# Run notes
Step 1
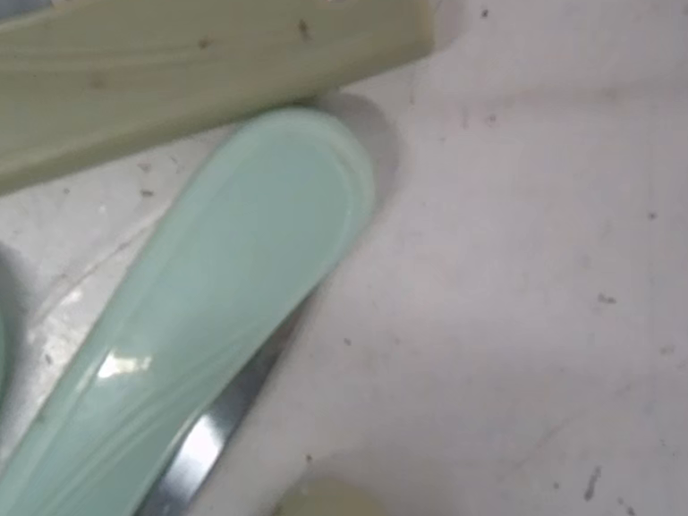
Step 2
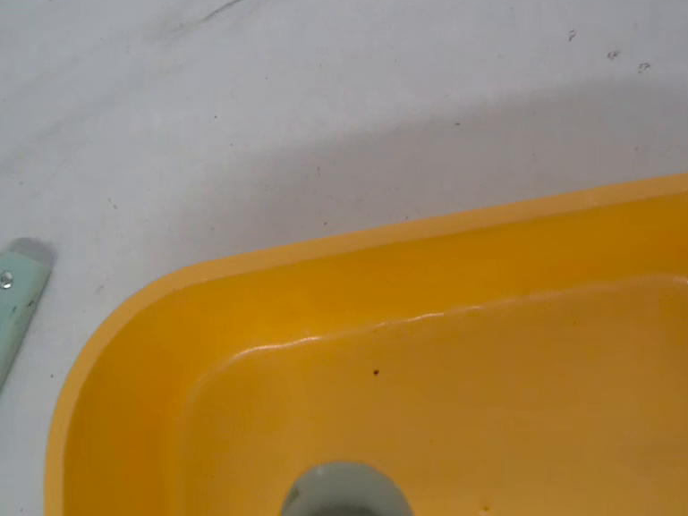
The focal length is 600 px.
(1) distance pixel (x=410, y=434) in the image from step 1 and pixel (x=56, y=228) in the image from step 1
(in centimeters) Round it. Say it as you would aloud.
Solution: Six centimetres.
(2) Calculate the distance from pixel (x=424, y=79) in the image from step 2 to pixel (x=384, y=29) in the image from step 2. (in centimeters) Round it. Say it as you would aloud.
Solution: Three centimetres.
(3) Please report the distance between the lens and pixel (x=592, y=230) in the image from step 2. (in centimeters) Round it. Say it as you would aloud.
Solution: Eighteen centimetres.
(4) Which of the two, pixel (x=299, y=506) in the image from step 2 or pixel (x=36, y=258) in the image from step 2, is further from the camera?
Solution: Pixel (x=36, y=258) in the image from step 2.
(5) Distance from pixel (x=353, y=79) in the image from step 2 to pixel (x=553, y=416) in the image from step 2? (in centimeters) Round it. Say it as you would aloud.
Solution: Fourteen centimetres.
